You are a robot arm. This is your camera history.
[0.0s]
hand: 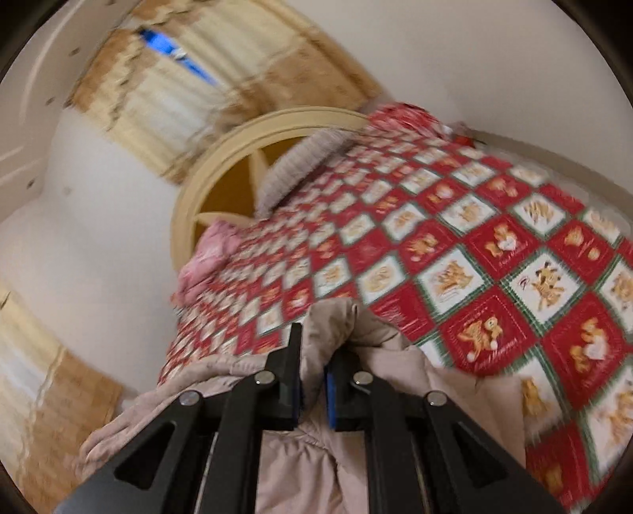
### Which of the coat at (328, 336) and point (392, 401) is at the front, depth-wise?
Point (392, 401).

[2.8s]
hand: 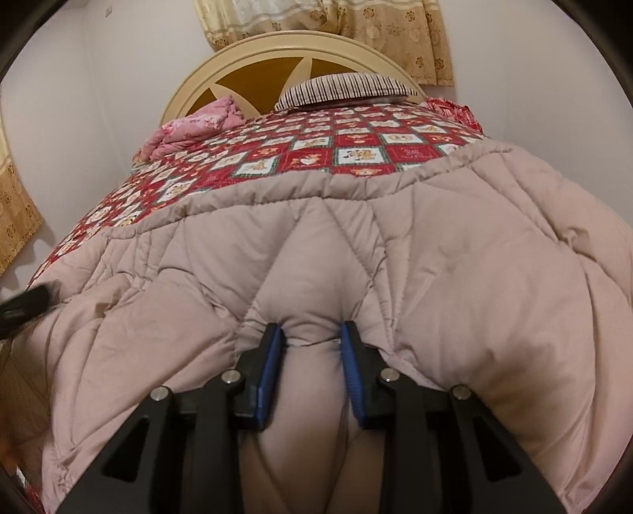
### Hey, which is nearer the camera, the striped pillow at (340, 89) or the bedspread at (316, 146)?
The bedspread.

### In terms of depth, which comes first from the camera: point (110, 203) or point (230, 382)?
Point (230, 382).

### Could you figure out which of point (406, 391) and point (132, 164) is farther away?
Point (132, 164).

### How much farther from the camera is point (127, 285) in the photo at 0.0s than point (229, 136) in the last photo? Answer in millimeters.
936 mm.

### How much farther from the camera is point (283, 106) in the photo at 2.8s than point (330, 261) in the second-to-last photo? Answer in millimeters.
360 mm.

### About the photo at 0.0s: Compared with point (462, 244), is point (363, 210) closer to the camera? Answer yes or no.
No.

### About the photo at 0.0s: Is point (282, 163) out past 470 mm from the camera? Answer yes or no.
Yes.

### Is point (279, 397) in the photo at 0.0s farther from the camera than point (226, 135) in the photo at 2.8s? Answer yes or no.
No.

